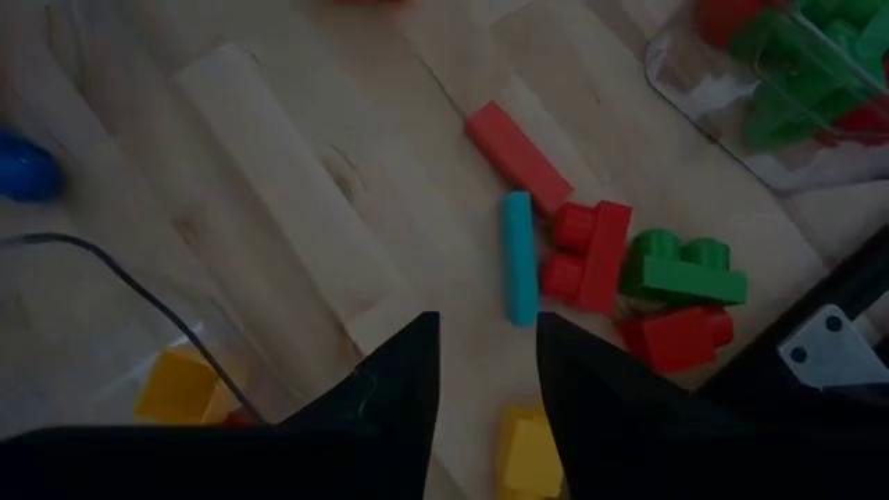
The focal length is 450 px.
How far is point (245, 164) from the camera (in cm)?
27.6
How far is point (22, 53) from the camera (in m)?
0.27
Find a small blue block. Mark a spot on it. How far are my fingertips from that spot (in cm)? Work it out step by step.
Where the fingertips would meet: pixel (492, 328), depth ≈ 10.9 cm
Small blue block: pixel (517, 215), depth ≈ 26.2 cm
Ahead = object depth − fingertip depth = 26.2 − 10.9 = 15.3 cm
Right of the fingertips ≈ 2.9 cm
Down from the fingertips ≈ -3.9 cm
Total distance = √(ahead² + right² + down²) = √(15.3² + 2.9² + (-3.9)²) = 16.1 cm
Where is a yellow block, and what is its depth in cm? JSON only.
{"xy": [529, 465], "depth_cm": 23.9}
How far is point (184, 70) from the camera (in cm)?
27.9
